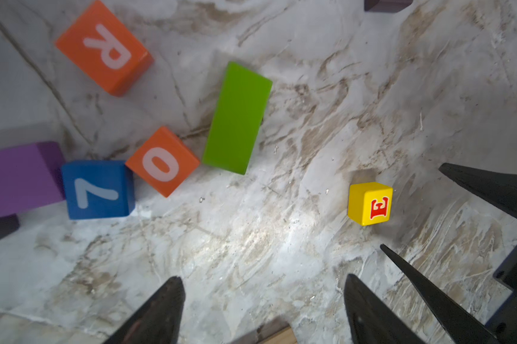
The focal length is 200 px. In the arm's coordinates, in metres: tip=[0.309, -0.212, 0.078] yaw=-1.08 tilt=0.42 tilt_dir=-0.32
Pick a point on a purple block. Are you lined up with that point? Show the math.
Purple block: pixel (28, 169)
Where the gripper would land: (238, 224)
Gap right in the image ≈ -0.108 m
Gap up in the image ≈ 0.050 m
Image right, in the arm's axes = (cos(yaw), sin(yaw)) = (cos(-1.08), sin(-1.08)) = (0.471, -0.882)
Image up, in the arm's axes = (-sin(yaw), cos(yaw)) = (0.882, 0.471)
Move = gap right × image right + gap up × image up = -0.108 × (0.471, -0.882) + 0.050 × (0.882, 0.471) = (-0.007, 0.119) m
Goal = tip + move = (0.309, -0.212) + (-0.007, 0.119) = (0.302, -0.093) m
Length of the move = √((-0.007)² + 0.119²) = 0.119 m
Lined up (within 0.02 m)? 0.119 ≥ 0.02, so no
